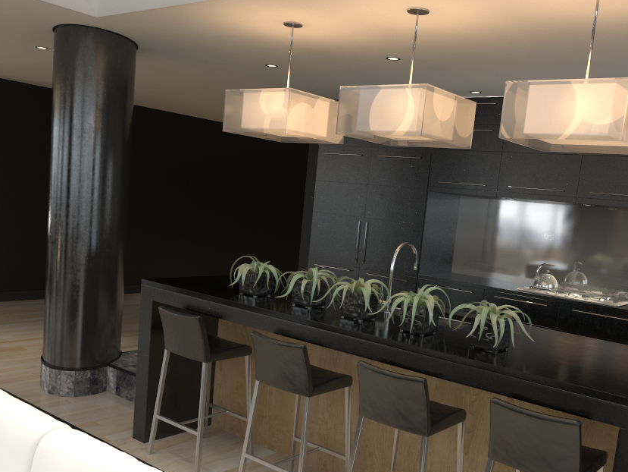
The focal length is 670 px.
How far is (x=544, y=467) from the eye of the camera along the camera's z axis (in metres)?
2.56

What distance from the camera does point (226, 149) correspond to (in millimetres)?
11219

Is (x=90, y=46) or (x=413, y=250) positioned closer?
(x=413, y=250)

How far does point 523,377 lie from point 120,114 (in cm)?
375

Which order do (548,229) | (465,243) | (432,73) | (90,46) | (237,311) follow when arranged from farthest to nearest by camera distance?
(465,243) → (548,229) → (432,73) → (90,46) → (237,311)

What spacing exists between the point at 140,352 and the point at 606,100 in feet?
10.1

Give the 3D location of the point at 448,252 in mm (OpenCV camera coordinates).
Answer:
(1409, 173, 7003)

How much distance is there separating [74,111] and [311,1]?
214 cm

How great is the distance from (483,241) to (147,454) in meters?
4.14

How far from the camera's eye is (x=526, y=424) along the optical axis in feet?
8.41

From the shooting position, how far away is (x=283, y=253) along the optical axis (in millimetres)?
12577

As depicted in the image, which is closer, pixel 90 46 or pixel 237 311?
pixel 237 311

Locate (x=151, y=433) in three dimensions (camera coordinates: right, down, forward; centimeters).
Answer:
(-102, 124, 413)

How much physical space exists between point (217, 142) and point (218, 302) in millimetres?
7503

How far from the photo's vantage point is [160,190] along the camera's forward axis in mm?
10274

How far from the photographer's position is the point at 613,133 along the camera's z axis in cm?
278

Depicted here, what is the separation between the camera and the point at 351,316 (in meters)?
3.55

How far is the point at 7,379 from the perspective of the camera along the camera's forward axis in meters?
5.41

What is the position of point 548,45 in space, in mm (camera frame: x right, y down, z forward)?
(1434, -1152, 4158)

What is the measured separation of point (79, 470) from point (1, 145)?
7.21 metres

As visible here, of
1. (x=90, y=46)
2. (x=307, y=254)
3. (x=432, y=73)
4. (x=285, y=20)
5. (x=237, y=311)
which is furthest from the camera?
(x=307, y=254)

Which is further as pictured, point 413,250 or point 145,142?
point 145,142

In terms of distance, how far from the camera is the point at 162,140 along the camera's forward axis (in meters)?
10.2
